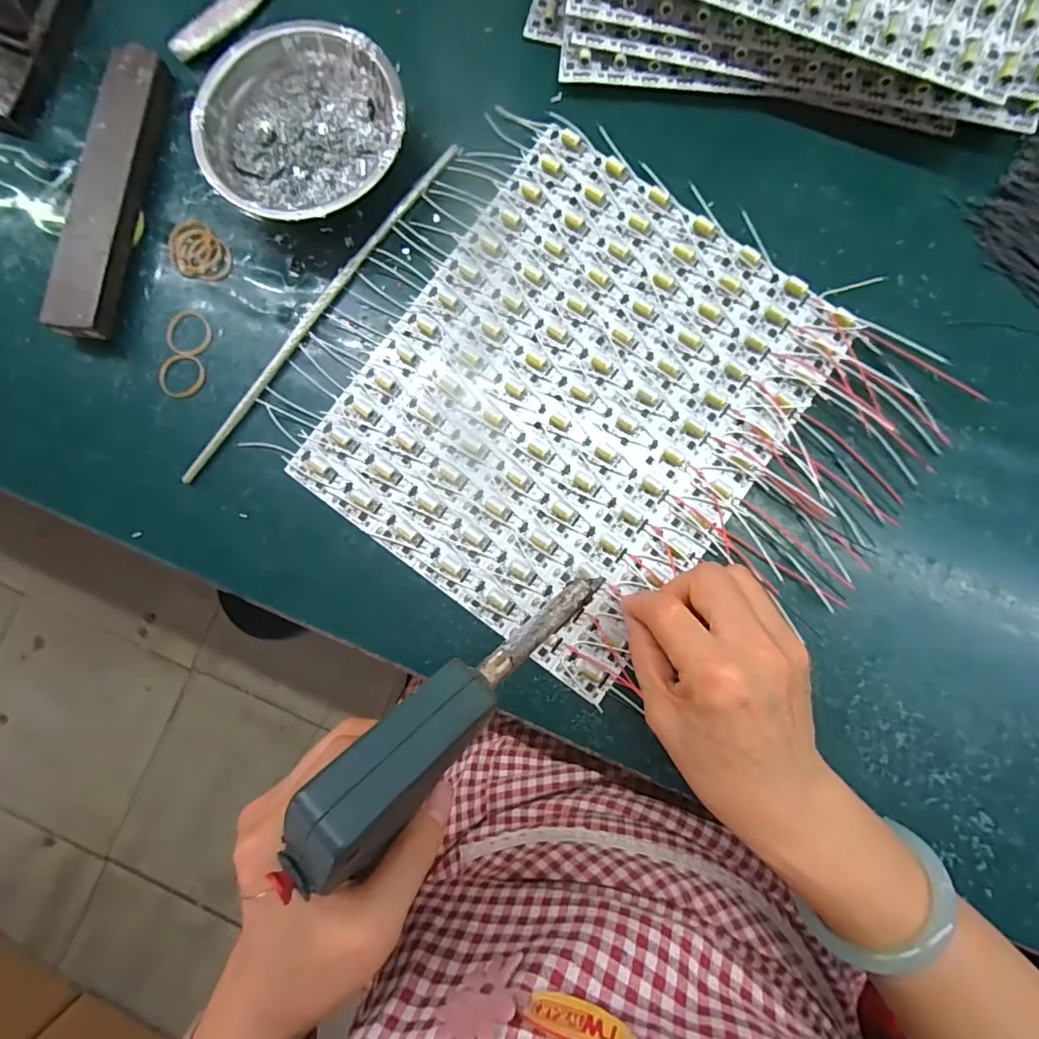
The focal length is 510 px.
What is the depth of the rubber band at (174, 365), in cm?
33.3
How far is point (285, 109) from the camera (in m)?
0.306
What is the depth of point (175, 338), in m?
0.335
